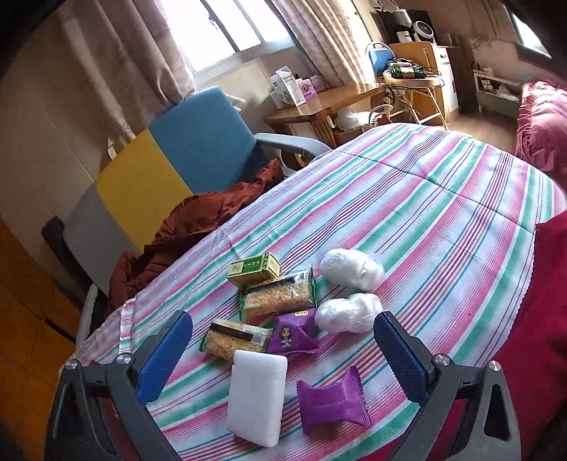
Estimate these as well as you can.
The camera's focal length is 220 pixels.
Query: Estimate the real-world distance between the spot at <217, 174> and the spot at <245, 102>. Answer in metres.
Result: approx. 0.49 m
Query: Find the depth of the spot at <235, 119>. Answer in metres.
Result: approx. 0.86 m
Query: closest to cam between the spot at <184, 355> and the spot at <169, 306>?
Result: the spot at <184, 355>
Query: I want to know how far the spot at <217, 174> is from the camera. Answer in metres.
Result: approx. 0.91 m
